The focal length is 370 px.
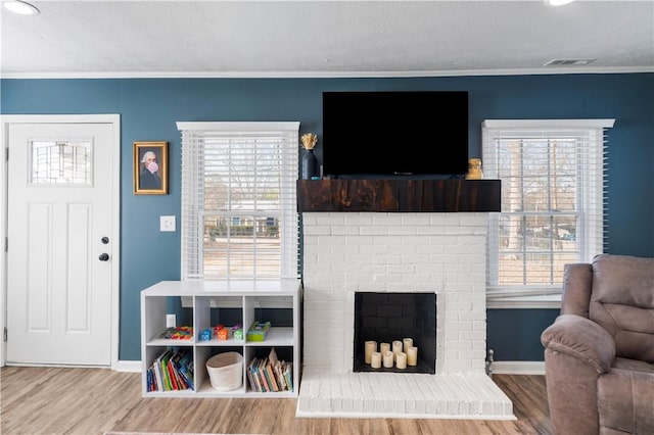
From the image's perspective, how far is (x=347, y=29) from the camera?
219 centimetres

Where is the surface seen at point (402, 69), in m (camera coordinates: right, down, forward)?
(0.58, -1.13, 2.82)

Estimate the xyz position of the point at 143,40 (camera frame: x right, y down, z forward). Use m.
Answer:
(-1.16, -1.13, 2.34)

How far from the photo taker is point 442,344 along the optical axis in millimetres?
2629

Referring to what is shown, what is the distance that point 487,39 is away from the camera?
2.33 m

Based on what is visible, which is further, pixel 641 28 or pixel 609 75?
pixel 609 75

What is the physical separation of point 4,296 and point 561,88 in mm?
4702

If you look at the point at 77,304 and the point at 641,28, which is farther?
the point at 77,304

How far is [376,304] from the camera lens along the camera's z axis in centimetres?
280

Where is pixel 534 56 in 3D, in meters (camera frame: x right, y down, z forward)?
(1.47, -1.14, 2.60)

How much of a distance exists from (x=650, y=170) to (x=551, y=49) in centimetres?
129

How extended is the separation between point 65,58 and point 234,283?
2.01 metres

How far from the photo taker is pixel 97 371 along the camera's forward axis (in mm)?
2891

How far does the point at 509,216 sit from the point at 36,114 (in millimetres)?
3838

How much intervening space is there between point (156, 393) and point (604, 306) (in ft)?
9.56

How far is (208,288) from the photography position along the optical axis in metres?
2.58

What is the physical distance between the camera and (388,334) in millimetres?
2840

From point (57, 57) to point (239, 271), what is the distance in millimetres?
2000

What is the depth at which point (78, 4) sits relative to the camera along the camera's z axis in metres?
1.94

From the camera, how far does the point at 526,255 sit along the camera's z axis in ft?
9.53

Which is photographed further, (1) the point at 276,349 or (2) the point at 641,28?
(1) the point at 276,349
